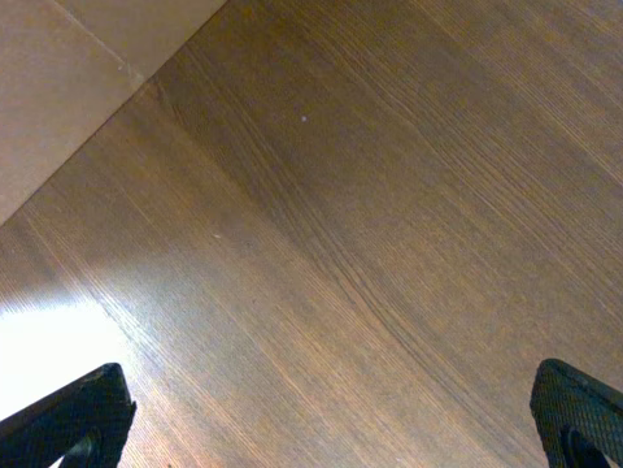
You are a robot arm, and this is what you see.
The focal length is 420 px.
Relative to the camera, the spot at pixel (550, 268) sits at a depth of 0.404 metres.
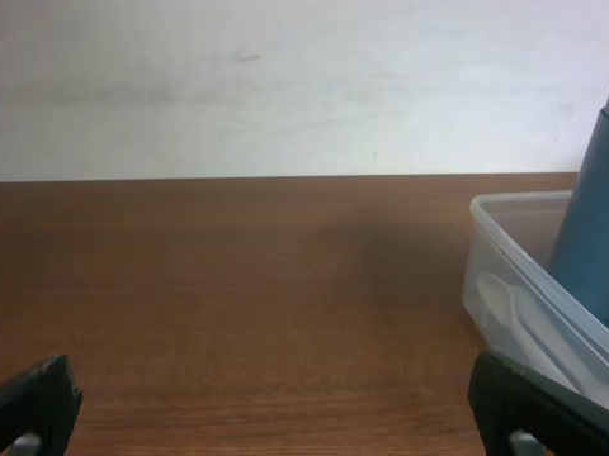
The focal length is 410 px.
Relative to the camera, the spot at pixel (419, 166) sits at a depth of 0.638 metres.
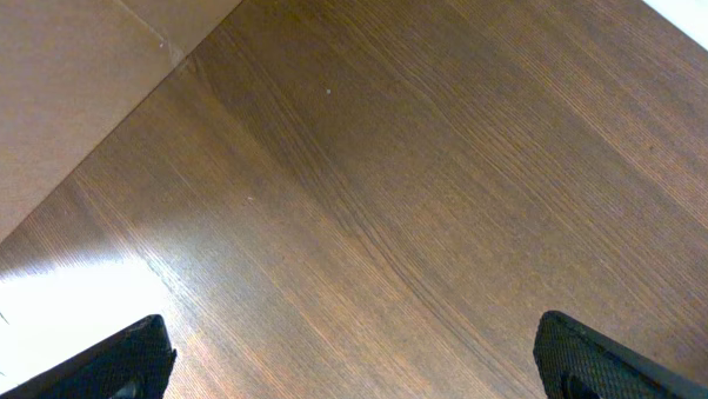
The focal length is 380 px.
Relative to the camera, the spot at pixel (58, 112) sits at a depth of 0.413 metres.
